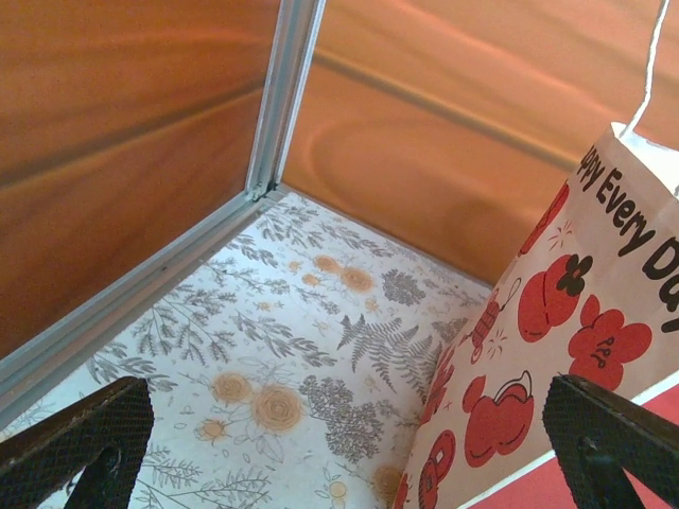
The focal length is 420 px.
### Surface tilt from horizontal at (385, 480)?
about 0 deg

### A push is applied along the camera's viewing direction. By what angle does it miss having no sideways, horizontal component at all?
about 53 deg

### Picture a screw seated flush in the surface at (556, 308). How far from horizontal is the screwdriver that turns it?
about 0 deg

